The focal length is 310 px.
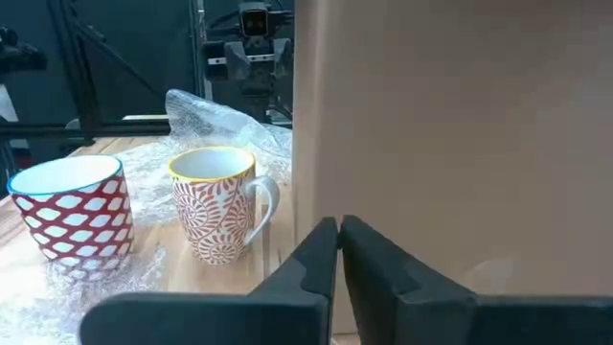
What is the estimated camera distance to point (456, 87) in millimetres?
161

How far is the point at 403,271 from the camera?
0.216 ft

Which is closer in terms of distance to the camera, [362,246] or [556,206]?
[362,246]

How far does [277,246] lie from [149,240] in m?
0.15

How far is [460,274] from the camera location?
215 millimetres

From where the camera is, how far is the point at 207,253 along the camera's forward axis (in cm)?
32.5

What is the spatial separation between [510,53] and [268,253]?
0.29 meters

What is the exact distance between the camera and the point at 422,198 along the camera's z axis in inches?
7.47

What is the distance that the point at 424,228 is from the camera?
199 mm

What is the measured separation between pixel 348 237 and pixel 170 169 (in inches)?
9.97

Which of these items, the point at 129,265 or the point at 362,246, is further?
the point at 129,265

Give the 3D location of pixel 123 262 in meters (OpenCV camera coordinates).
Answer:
(-0.200, 0.096, 0.336)

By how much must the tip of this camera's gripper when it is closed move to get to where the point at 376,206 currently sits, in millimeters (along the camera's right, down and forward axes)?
(33, 2, 84)

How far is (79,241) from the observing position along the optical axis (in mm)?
297

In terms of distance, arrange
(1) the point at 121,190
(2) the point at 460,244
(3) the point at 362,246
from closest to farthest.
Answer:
1. (3) the point at 362,246
2. (2) the point at 460,244
3. (1) the point at 121,190

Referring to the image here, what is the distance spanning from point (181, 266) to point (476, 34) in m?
0.33

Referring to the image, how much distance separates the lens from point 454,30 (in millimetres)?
150

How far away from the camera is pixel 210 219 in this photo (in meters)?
0.30

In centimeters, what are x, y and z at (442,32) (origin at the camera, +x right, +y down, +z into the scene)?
(6.7, -6.9, 15.0)

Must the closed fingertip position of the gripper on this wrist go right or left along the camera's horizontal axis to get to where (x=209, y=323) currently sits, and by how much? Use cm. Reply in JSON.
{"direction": "left", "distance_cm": 2.1}

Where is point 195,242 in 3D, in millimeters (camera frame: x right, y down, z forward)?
(-114, 72, 320)

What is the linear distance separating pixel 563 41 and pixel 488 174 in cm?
7.5

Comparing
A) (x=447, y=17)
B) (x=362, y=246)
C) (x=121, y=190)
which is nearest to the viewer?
(x=362, y=246)

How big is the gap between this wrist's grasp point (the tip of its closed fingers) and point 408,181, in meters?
0.09

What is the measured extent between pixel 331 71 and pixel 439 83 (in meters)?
0.06

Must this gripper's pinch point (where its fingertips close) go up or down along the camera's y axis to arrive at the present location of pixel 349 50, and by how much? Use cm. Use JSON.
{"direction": "up", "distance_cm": 8.1}
